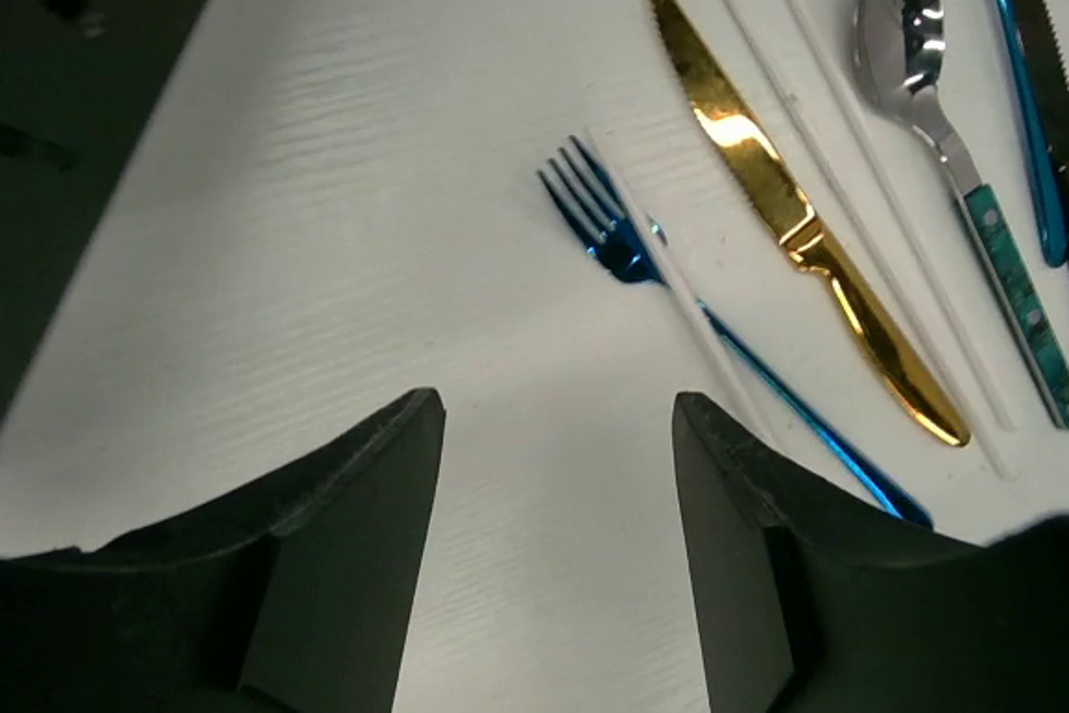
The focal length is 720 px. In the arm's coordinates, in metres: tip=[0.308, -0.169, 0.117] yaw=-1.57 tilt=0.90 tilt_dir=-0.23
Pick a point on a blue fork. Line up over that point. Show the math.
Blue fork: pixel (580, 187)
Spot straight below the gripper: (489, 369)
Error right in the picture: about 0.030 m
Error up in the picture: about 0.061 m
Picture right, in the arm's axes = (cos(yaw), sin(yaw)) = (cos(-1.57), sin(-1.57)) = (0.001, -1.000)
Picture up, in the arm's axes = (-sin(yaw), cos(yaw)) = (1.000, 0.001)
Move = error right * picture right + error up * picture up = 0.030 * (0.001, -1.000) + 0.061 * (1.000, 0.001) = (0.061, -0.030) m
Goal = tip + move = (0.308, -0.169) + (0.061, -0.030) = (0.369, -0.199) m
Length of the move = sqrt(0.061^2 + (-0.030)^2) = 0.068 m
Lined up before moving (within 0.02 m)? 0.068 >= 0.02, so no
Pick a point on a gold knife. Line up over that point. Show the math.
Gold knife: pixel (781, 202)
Spot straight below the gripper: (489, 369)
Error right in the picture: about 0.104 m
Error up in the picture: about 0.058 m
Picture right, in the arm's axes = (cos(yaw), sin(yaw)) = (cos(-1.57), sin(-1.57)) = (0.001, -1.000)
Picture up, in the arm's axes = (-sin(yaw), cos(yaw)) = (1.000, 0.001)
Move = error right * picture right + error up * picture up = 0.104 * (0.001, -1.000) + 0.058 * (1.000, 0.001) = (0.058, -0.104) m
Goal = tip + move = (0.308, -0.169) + (0.058, -0.104) = (0.366, -0.273) m
Length of the move = sqrt(0.058^2 + (-0.104)^2) = 0.119 m
Lined up before moving (within 0.02 m)? 0.119 >= 0.02, so no
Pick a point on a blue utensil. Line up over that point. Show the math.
Blue utensil: pixel (1047, 205)
Spot straight below the gripper: (489, 369)
Error right in the picture: about 0.224 m
Error up in the picture: about 0.062 m
Picture right, in the arm's axes = (cos(yaw), sin(yaw)) = (cos(-1.57), sin(-1.57)) = (0.001, -1.000)
Picture up, in the arm's axes = (-sin(yaw), cos(yaw)) = (1.000, 0.001)
Move = error right * picture right + error up * picture up = 0.224 * (0.001, -1.000) + 0.062 * (1.000, 0.001) = (0.062, -0.224) m
Goal = tip + move = (0.308, -0.169) + (0.062, -0.224) = (0.370, -0.393) m
Length of the move = sqrt(0.062^2 + (-0.224)^2) = 0.232 m
Lined up before moving (within 0.02 m)? 0.232 >= 0.02, so no
